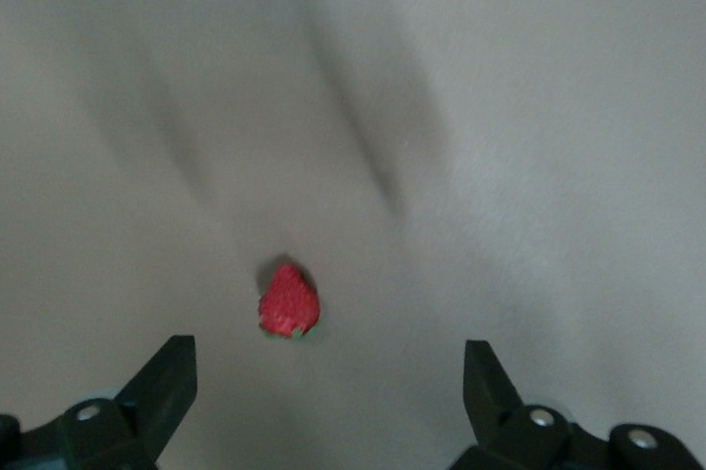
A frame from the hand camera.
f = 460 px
Input: Does the red strawberry appear on the right-hand side relative to the gripper?
a) Yes
b) No
Output: b
Input: How much farther forward along the tool axis is the red strawberry than the fingertips?
a) 4.4 cm
b) 3.1 cm
c) 6.3 cm
d) 9.0 cm
Output: c
